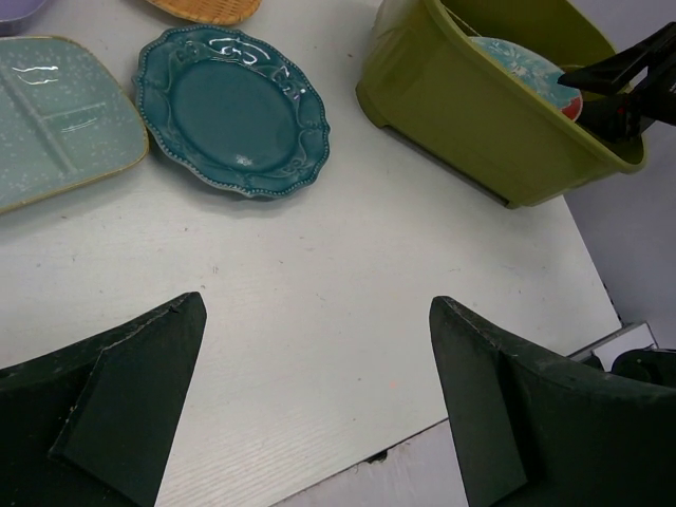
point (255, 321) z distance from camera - 0.377 meters
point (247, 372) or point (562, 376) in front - point (562, 376)
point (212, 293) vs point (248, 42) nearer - point (212, 293)
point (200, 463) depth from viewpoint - 0.317 meters
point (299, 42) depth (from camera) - 0.528 meters
